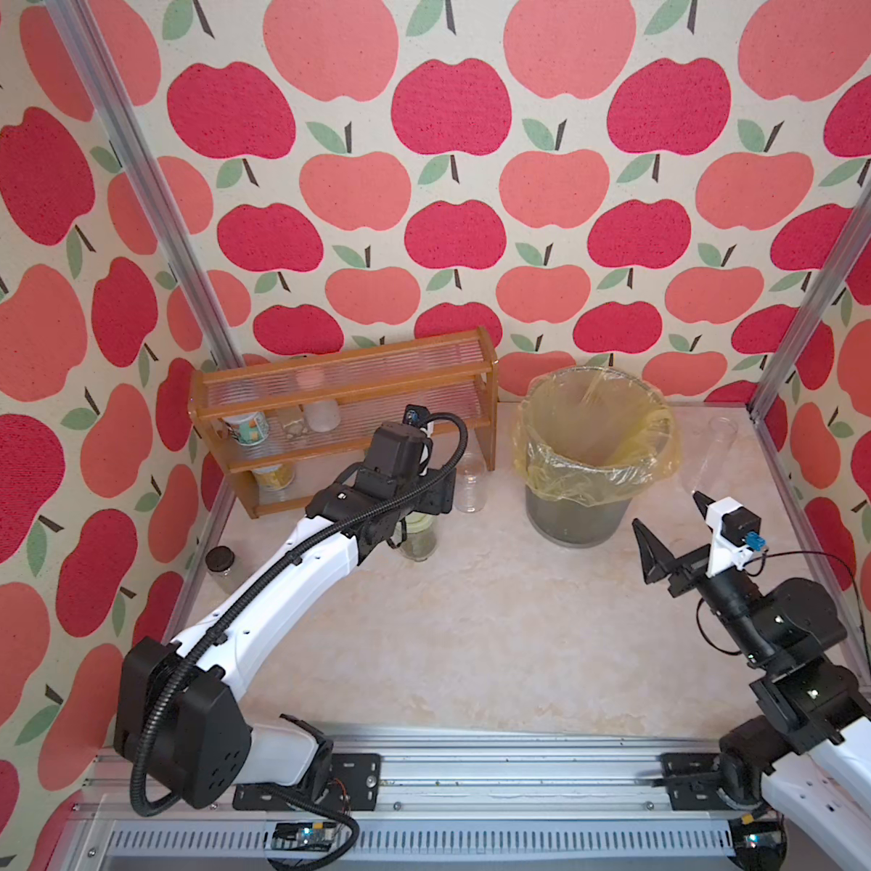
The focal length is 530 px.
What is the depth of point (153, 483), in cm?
90.3
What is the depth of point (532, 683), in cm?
84.6
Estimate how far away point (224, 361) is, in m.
1.14
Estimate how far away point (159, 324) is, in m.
0.93
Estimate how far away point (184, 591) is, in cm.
99.7
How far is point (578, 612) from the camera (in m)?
0.92
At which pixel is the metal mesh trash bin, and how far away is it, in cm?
(558, 520), 97.3 cm
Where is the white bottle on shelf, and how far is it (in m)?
(322, 415), 0.971 m
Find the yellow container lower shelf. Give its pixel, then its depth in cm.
(277, 476), 103.4 cm
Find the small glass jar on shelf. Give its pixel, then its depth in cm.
(297, 433), 96.4 cm
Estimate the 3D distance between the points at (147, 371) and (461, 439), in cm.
60.6
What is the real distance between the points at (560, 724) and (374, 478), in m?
0.49
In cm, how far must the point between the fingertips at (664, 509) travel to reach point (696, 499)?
4.7
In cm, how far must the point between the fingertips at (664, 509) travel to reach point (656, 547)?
8.2
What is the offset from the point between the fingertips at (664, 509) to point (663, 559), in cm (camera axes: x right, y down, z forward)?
-3.0, 5.1, -8.1
